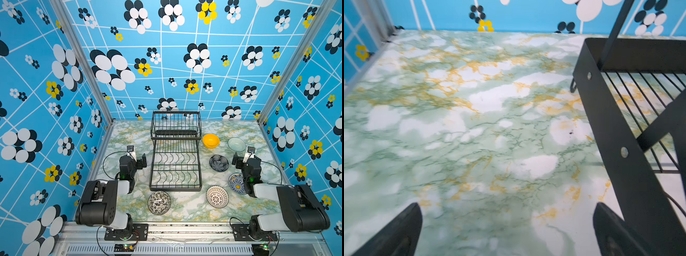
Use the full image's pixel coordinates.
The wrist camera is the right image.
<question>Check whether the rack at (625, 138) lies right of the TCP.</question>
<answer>yes</answer>
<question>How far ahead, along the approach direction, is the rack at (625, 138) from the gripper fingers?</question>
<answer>around 62 mm</answer>
